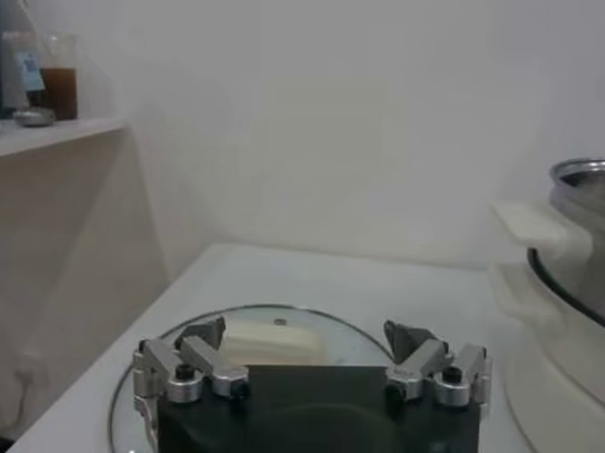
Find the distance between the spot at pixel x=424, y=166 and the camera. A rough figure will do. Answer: 62 cm
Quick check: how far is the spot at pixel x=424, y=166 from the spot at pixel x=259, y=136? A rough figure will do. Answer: 26 cm
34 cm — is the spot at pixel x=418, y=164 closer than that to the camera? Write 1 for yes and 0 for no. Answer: 0
